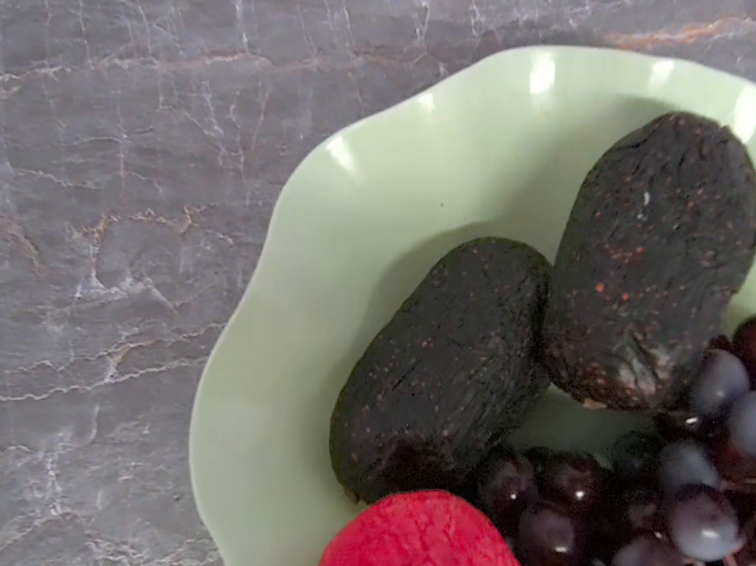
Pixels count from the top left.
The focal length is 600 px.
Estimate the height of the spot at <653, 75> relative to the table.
Measured up from the table, the spot at <653, 75> is at 2.5 in.

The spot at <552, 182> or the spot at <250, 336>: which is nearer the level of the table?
Of the spot at <552, 182> and the spot at <250, 336>, the spot at <552, 182> is lower.

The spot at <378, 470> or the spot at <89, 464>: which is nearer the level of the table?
Of the spot at <378, 470> and the spot at <89, 464>, the spot at <89, 464> is lower.

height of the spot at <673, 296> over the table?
The spot at <673, 296> is 3.2 in above the table.

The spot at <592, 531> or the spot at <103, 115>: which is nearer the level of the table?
The one that's lower is the spot at <103, 115>.

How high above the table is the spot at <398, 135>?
Relative to the table, the height of the spot at <398, 135> is 2.3 in.

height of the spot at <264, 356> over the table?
The spot at <264, 356> is 2.3 in above the table.

